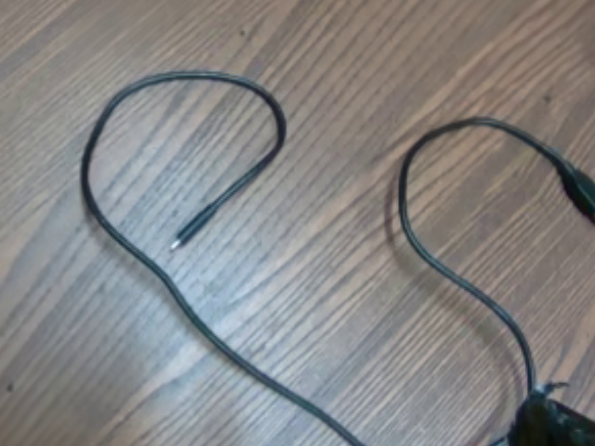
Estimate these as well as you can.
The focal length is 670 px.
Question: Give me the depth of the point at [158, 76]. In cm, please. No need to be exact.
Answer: Somewhere near 42cm.

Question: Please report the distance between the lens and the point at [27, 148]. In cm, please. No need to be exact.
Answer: The depth is 40cm.

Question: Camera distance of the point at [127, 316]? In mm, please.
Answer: Around 390mm.

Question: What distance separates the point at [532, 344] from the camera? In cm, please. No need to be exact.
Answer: Maybe 44cm.

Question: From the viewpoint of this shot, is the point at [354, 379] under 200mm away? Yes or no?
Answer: no

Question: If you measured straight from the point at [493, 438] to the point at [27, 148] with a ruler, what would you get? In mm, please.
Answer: It comes to 335mm.

